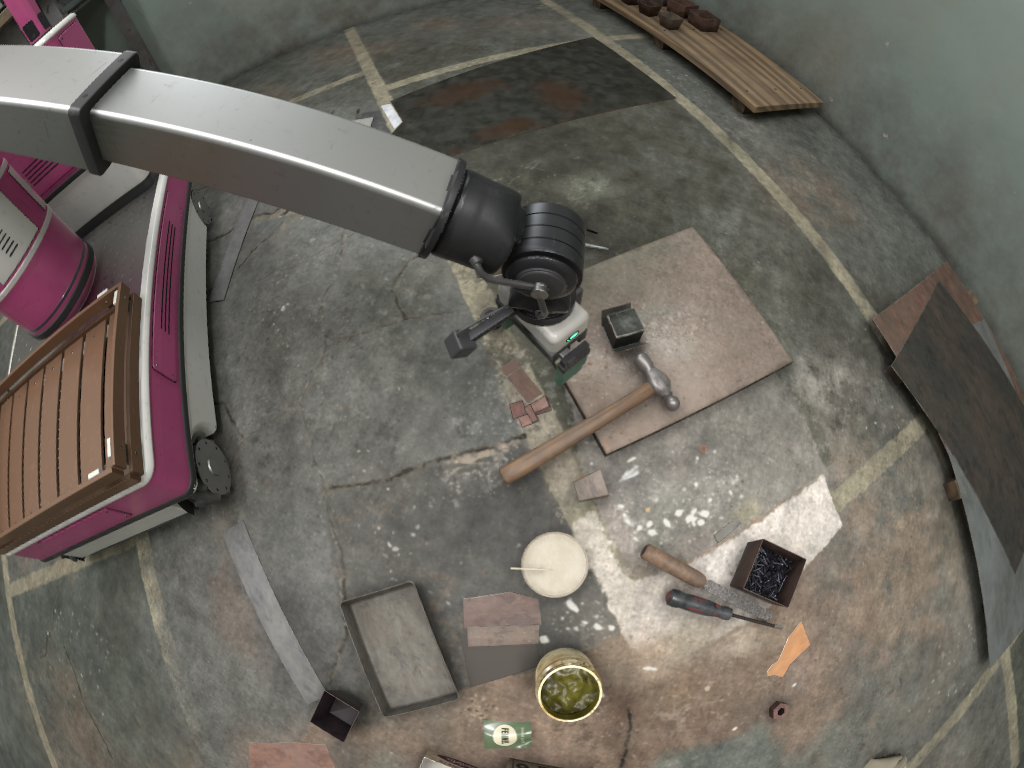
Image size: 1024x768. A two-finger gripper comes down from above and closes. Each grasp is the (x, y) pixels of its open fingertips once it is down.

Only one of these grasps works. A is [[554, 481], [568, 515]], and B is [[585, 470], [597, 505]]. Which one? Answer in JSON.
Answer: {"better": "B", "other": "misses"}

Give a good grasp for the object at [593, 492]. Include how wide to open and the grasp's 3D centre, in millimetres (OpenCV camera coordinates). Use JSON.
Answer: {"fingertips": [[568, 494], [607, 482]], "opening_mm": 65, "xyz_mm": [119, 164, 679]}

